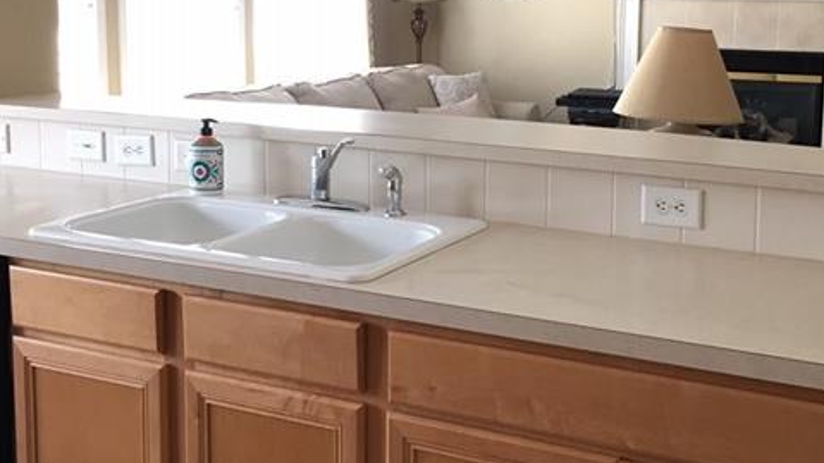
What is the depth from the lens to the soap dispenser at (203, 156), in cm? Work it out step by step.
Edges: (206, 118), (206, 193)
True span across the view ~ 18.7 cm
Apparent span = 193 - 118 = 75 px
Focal length ~ 1110 px
Depth = focal length * true span / apparent span = 1110 * 18.7 / 75 = 276.8 cm
